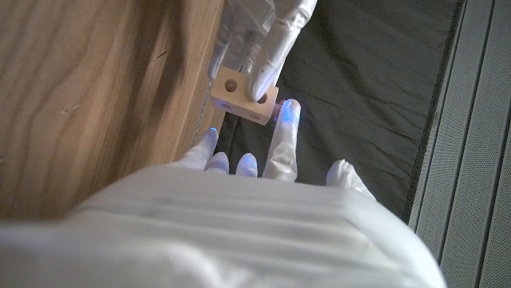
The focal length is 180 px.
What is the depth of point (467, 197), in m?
1.181
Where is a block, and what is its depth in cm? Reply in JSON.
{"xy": [245, 95], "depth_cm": 15.6}
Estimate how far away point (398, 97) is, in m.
0.728
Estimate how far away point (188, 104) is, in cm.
31.4
